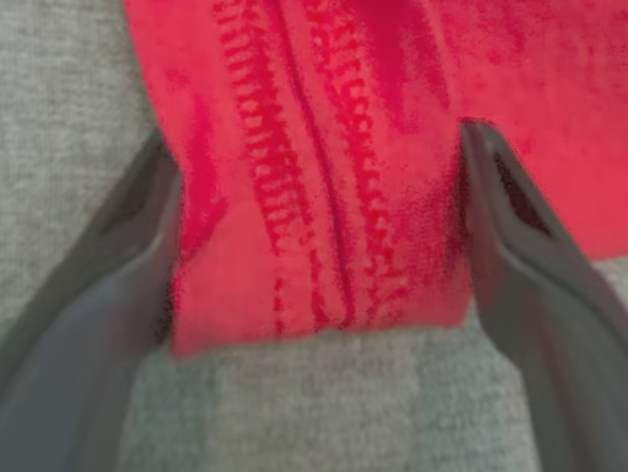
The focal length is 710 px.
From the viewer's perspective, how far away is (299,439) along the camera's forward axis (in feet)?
0.323

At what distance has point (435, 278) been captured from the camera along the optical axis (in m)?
0.103

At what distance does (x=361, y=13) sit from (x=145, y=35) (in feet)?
0.101

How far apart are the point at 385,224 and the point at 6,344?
0.164 ft

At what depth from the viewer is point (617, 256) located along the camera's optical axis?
117mm

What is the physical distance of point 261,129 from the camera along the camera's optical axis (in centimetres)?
9.6

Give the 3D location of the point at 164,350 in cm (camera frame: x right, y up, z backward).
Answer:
(-1.9, -1.4, -9.3)

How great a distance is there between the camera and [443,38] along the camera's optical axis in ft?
0.329

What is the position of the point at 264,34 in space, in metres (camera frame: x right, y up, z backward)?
(-0.007, 0.028, -0.096)

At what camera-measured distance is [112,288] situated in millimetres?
77

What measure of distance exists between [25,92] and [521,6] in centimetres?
7.4

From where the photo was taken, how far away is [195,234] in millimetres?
92

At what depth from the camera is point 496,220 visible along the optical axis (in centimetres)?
8.7

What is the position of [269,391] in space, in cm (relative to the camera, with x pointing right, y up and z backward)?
(-0.6, -2.0, -9.7)

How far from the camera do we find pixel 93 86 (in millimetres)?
90

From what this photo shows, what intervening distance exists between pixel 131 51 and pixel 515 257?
56mm

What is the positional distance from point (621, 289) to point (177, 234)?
0.241 ft
